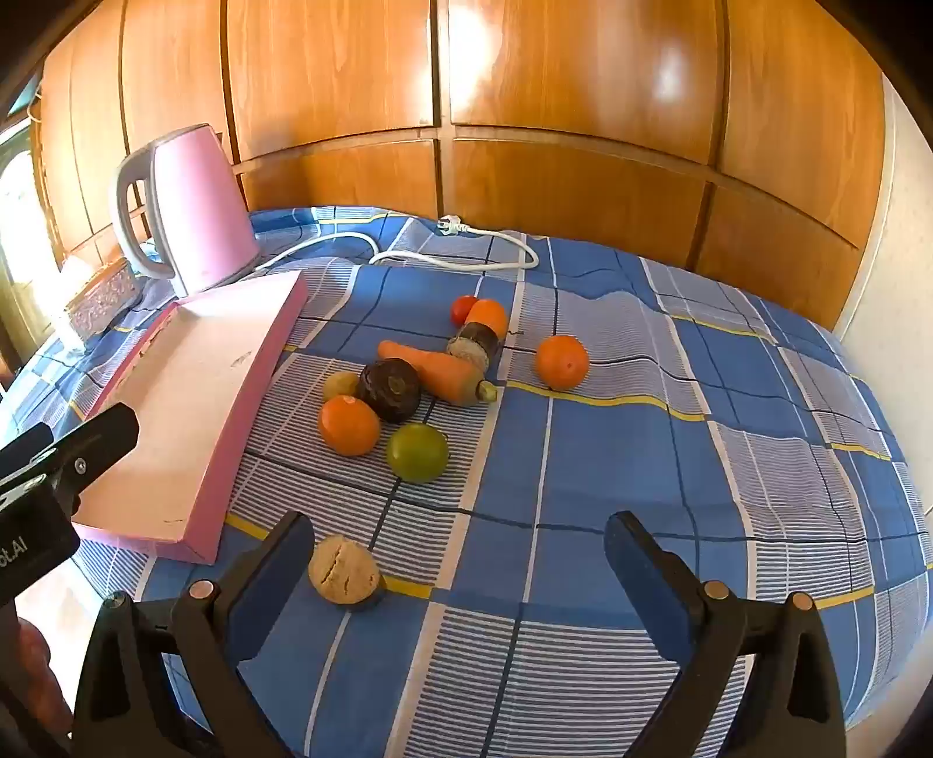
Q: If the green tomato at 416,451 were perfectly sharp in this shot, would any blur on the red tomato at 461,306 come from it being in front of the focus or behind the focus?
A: Behind the focus
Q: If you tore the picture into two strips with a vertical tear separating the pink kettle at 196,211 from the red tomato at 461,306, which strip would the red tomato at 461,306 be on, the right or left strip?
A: Right
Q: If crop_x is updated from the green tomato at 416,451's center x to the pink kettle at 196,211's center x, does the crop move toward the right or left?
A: Left
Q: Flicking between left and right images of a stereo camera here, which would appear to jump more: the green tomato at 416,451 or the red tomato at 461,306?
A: The green tomato
